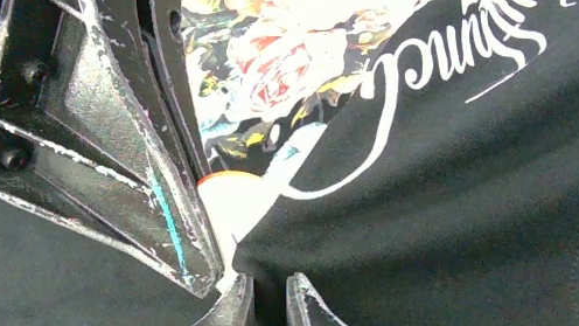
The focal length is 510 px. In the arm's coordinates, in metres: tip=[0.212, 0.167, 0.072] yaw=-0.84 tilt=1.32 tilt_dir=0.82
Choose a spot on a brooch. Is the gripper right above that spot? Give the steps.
Brooch: pixel (230, 199)
Going straight down, the gripper lands at: (317, 321)
Gap right in the image ≈ -0.010 m
Gap up in the image ≈ 0.024 m
Image right, in the arm's axes = (cos(yaw), sin(yaw)) = (cos(-0.84), sin(-0.84)) = (0.667, -0.745)
Image up, in the arm's axes = (-sin(yaw), cos(yaw)) = (0.745, 0.667)
Move = gap right * image right + gap up * image up = -0.010 * (0.667, -0.745) + 0.024 * (0.745, 0.667) = (0.011, 0.023) m
Goal = tip + move = (0.212, 0.167) + (0.011, 0.023) = (0.223, 0.190) m
Length of the move = sqrt(0.011^2 + 0.023^2) = 0.025 m
Lined up (within 0.02 m)? 0.025 >= 0.02, so no
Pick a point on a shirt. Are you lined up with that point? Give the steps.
Shirt: pixel (483, 177)
Going straight down, the gripper lands at: (317, 321)
Gap right in the image ≈ 0.067 m
Gap up in the image ≈ 0.045 m
Image right, in the arm's axes = (cos(yaw), sin(yaw)) = (cos(-0.84), sin(-0.84)) = (0.667, -0.745)
Image up, in the arm's axes = (-sin(yaw), cos(yaw)) = (0.745, 0.667)
Move = gap right * image right + gap up * image up = 0.067 * (0.667, -0.745) + 0.045 * (0.745, 0.667) = (0.078, -0.020) m
Goal = tip + move = (0.212, 0.167) + (0.078, -0.020) = (0.290, 0.147) m
Length of the move = sqrt(0.078^2 + (-0.020)^2) = 0.081 m
Lined up (within 0.02 m)? 0.081 >= 0.02, so no
